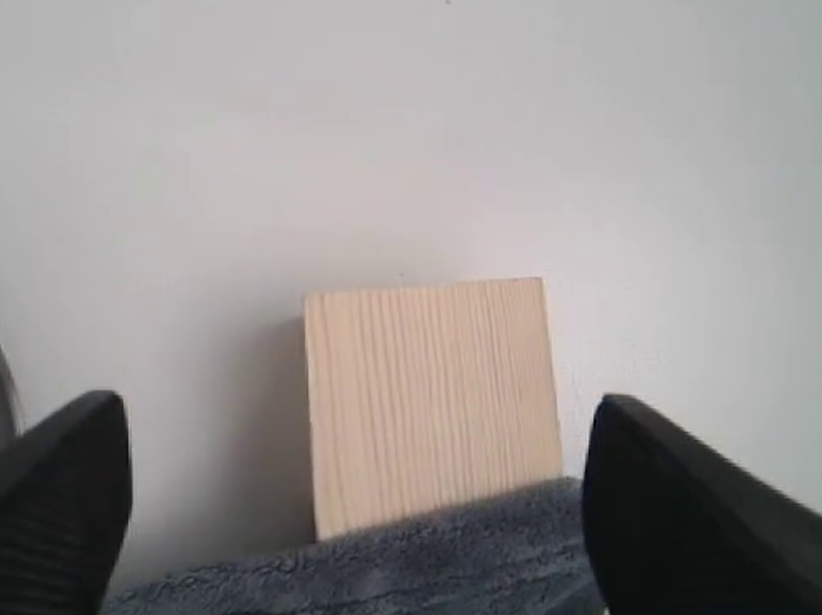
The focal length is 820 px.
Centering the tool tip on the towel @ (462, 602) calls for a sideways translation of 1.3 inches to the right.
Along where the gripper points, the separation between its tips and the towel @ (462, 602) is 3.8 inches.
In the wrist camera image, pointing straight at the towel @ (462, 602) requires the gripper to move down.
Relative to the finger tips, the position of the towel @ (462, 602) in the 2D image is lower.
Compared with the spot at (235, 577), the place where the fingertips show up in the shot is higher.
